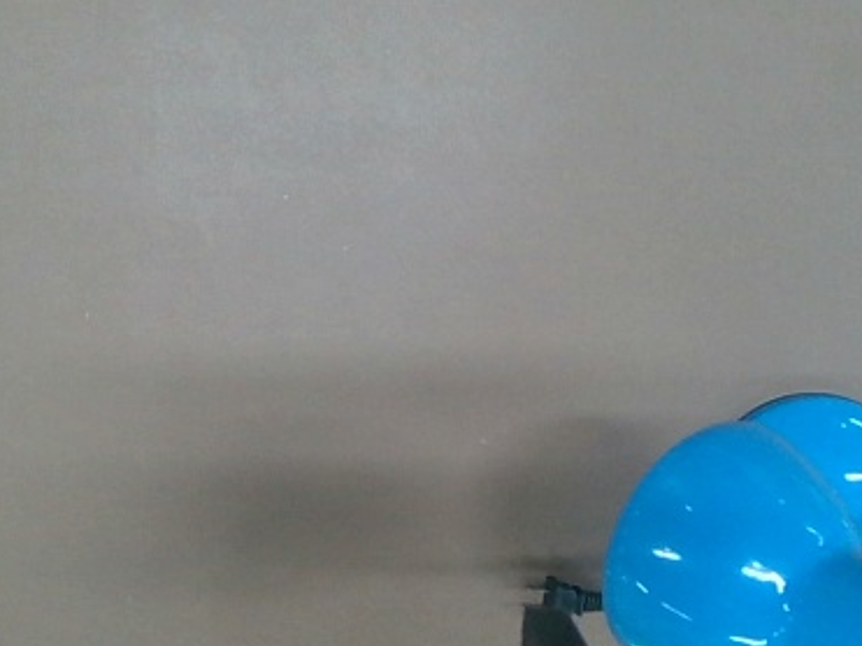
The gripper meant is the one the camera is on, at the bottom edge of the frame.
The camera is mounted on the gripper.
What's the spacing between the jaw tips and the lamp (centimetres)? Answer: 25.9
